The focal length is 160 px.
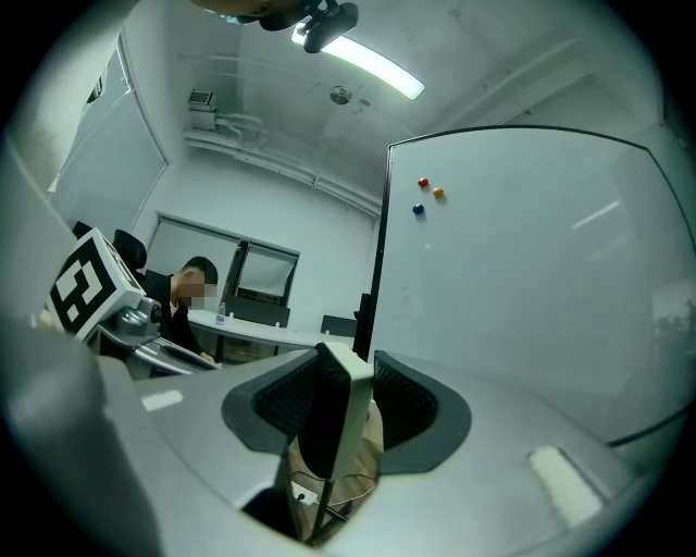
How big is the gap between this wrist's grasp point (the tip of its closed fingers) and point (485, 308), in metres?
0.308

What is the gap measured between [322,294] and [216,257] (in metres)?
1.510

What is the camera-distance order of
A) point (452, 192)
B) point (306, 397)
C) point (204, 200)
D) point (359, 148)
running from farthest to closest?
point (359, 148)
point (204, 200)
point (452, 192)
point (306, 397)

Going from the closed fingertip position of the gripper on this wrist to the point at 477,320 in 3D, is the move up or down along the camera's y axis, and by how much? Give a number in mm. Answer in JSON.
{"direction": "down", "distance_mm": 36}

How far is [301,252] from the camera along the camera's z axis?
2203 mm

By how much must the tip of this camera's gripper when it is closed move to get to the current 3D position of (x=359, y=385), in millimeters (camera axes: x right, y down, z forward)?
(13, 11, -23)

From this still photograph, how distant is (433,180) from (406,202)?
10.5 cm

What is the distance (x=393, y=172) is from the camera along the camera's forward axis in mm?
480

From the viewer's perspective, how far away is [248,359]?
1.982 meters

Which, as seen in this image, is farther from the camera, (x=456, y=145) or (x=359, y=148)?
(x=359, y=148)

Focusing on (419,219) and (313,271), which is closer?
(419,219)

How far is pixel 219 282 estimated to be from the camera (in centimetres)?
178.8

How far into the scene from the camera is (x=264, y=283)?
216.4cm

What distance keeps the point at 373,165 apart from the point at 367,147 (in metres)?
0.359

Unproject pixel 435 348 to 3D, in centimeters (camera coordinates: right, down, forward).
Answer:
(17.1, 14.9, 28.7)

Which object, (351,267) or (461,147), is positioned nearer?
(461,147)

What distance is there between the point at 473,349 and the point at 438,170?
46.4 cm

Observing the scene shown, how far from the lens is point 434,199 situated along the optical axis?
0.379 meters

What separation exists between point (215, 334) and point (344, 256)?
2.116 metres

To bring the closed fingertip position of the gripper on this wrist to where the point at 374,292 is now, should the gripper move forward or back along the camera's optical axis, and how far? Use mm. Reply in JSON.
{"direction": "forward", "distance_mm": 293}

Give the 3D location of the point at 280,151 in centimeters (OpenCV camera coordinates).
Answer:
(-95.8, -169.4, 187.2)

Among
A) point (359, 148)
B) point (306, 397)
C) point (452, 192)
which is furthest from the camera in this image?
point (359, 148)

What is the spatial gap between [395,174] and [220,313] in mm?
1620

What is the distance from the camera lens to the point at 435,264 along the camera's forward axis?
0.337 metres

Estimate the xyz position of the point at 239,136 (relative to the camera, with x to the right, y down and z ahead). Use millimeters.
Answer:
(-1411, -1774, 1510)

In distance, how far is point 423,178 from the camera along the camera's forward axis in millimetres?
402

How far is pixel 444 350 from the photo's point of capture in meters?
0.277
